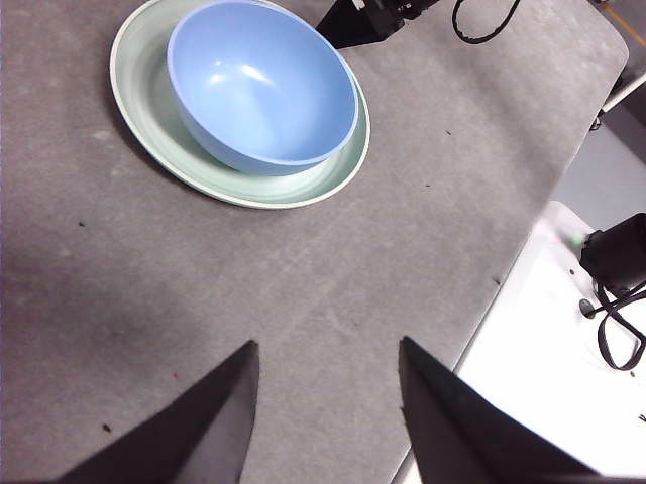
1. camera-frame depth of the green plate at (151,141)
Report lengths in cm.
31.2 cm
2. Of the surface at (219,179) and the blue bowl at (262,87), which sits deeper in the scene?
The blue bowl at (262,87)
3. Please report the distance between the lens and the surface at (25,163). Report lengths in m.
0.286 m
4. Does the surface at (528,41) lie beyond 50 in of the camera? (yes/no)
No
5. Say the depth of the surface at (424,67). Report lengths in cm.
50.6 cm
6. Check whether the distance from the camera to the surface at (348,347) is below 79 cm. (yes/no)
Yes
